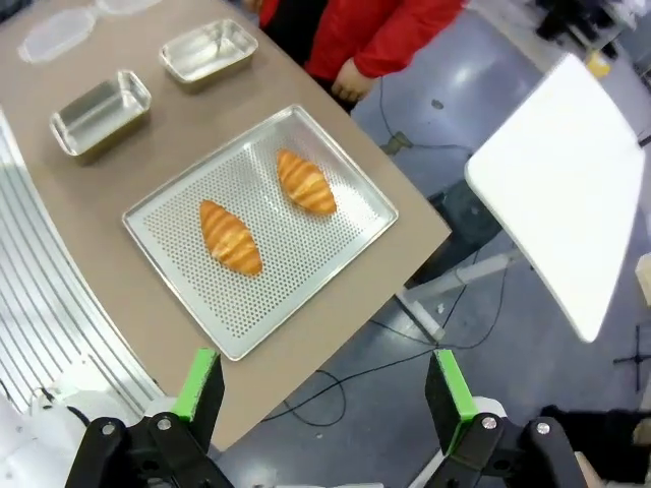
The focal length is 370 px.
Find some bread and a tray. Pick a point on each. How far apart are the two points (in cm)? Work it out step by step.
Bread: pixel (227, 236), depth ≈ 55.5 cm
Tray: pixel (306, 248), depth ≈ 63.6 cm
Difference across the image ≈ 12.0 cm
Depth difference = 63.6 − 55.5 = 8.1 cm
Distance = √(difference across the image² + depth difference²) = √(12.0² + 8.1²) = 14.5 cm
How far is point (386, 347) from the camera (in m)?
1.568
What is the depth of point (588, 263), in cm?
86.9
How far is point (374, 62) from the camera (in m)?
0.738
